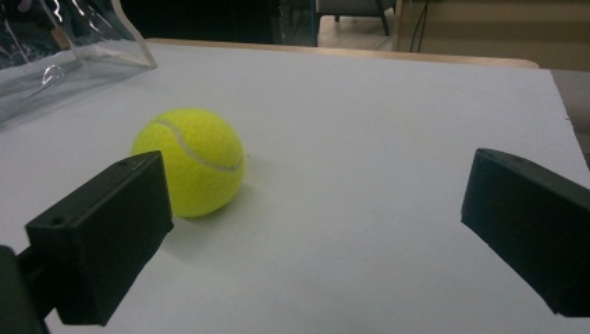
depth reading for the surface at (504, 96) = 0.291 meters.
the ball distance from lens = 0.160 meters.
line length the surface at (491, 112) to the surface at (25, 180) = 0.405 meters.
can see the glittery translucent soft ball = No.
